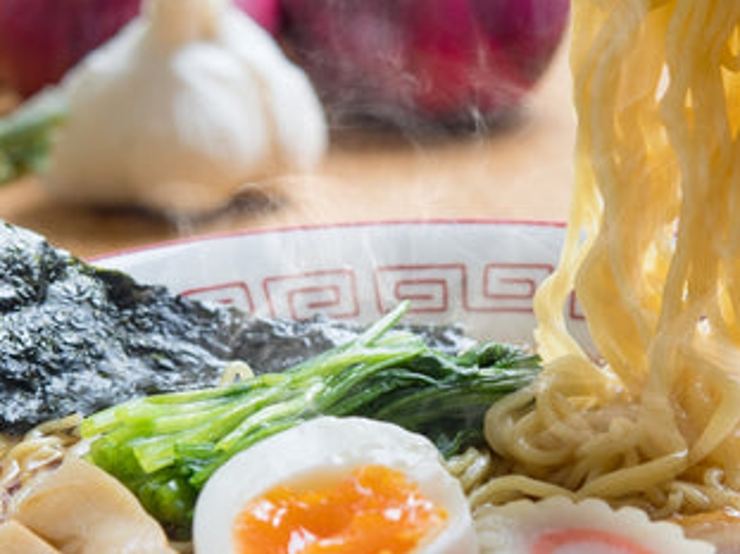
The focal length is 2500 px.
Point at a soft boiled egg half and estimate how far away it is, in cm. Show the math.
Location: (336, 538)
Opposite edges: (196, 543), (474, 533)
Size in the image = √((474 − 196)² + (543 − 533)²) = 278 px
Physical size ≈ 4.4 cm
Distance from the camera = focal length × physical size ÷ size in the image = 2500 × 4.4 ÷ 278 = 39.6 cm
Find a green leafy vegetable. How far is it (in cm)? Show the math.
Location: (293, 395)
Opposite edges: (89, 457), (531, 357)
Size in the image = √((531 − 89)² + (457 − 357)²) = 453 px
Physical size ≈ 8.3 cm
Distance from the camera = focal length × physical size ÷ size in the image = 2500 × 8.3 ÷ 453 = 45.8 cm
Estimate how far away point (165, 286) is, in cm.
48.0
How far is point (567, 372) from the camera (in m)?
0.454
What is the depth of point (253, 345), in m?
0.484
